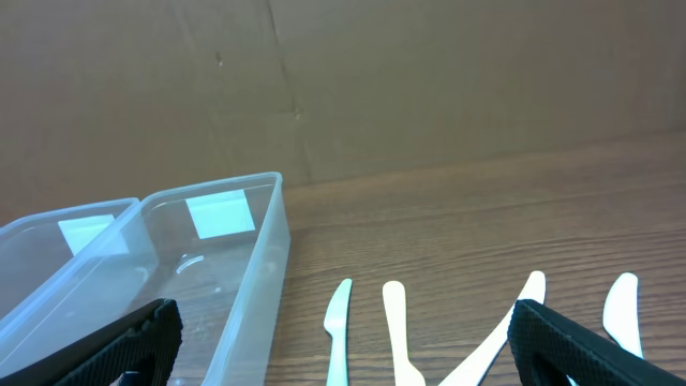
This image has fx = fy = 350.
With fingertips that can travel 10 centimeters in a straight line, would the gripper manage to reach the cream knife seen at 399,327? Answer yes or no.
No
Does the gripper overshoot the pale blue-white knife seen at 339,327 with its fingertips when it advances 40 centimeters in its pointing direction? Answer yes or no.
Yes
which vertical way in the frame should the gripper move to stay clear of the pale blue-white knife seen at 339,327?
Up
